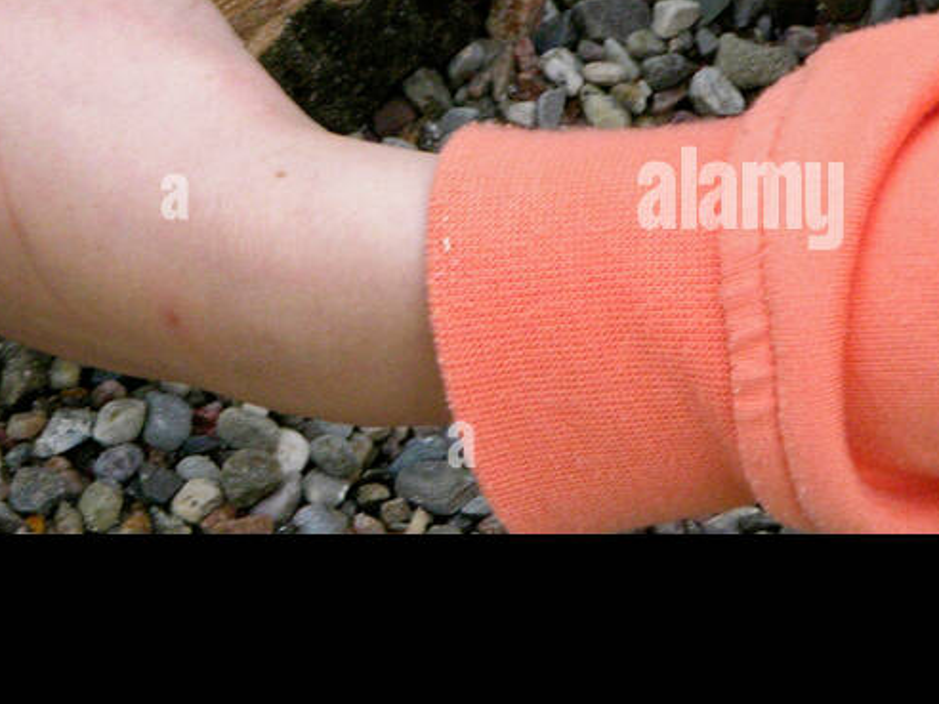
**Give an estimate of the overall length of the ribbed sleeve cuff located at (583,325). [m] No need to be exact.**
0.08 m

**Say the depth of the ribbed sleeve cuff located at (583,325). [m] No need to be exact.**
0.76 m

